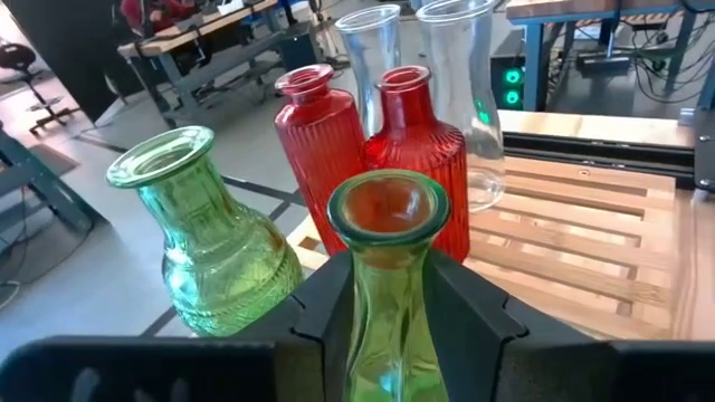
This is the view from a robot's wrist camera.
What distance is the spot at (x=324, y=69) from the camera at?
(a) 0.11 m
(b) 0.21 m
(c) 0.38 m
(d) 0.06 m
b
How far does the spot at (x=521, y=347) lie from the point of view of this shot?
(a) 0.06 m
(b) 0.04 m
a
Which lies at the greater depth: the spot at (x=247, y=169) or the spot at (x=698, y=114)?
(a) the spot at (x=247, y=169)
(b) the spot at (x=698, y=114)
a
